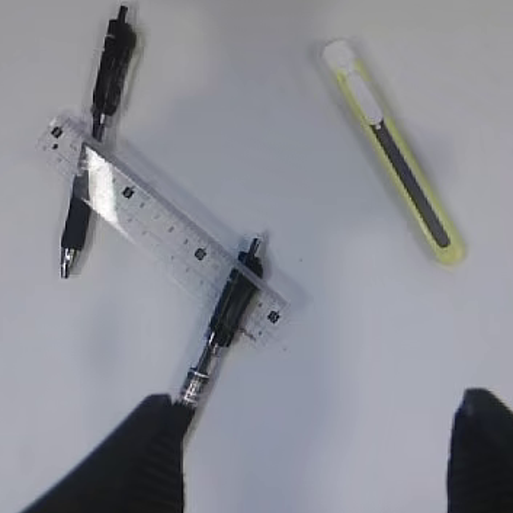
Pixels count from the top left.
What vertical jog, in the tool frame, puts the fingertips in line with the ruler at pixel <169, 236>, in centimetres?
Down by 6.6 cm
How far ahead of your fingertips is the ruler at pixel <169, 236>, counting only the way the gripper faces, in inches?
9.6 in
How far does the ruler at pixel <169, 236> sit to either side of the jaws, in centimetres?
Left by 6.8 cm
